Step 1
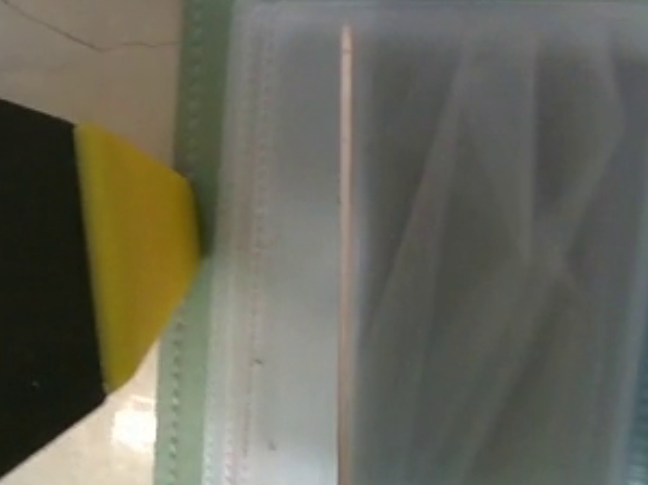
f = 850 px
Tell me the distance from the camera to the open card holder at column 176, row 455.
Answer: 0.154 meters
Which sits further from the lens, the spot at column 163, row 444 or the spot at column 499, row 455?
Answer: The spot at column 163, row 444
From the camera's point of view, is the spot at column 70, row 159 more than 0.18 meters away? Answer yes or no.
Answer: No
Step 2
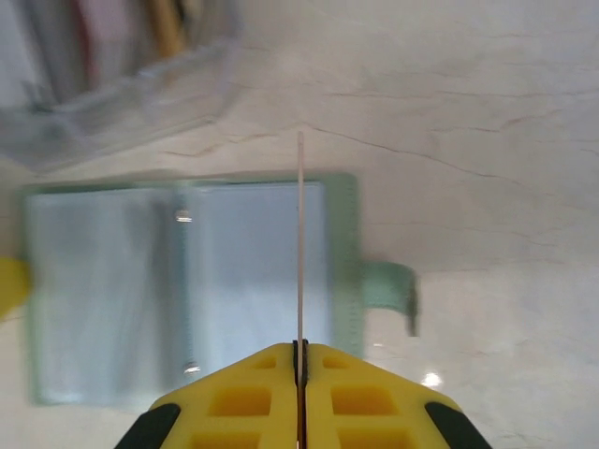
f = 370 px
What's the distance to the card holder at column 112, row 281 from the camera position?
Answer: 0.172 meters
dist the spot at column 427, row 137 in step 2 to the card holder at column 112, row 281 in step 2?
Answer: 0.161 meters
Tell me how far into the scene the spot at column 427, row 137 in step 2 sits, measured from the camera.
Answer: 0.167 meters
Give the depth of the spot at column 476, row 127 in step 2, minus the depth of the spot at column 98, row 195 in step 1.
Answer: 0.057 meters
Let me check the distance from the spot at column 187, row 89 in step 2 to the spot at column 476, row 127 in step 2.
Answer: 0.134 meters
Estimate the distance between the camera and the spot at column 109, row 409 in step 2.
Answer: 0.176 meters
